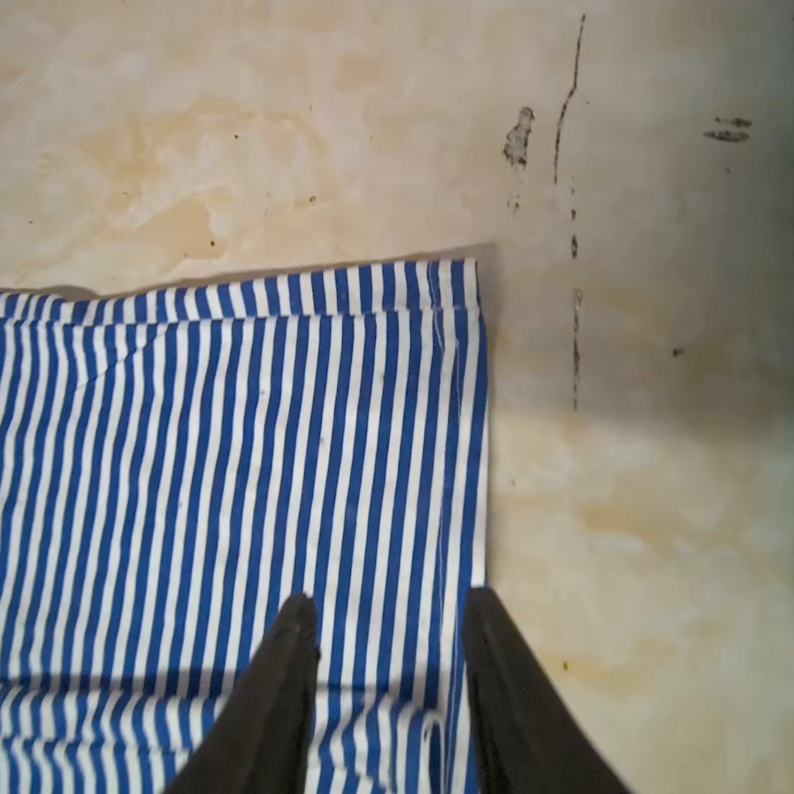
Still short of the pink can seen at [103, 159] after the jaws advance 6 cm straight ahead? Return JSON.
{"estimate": null}

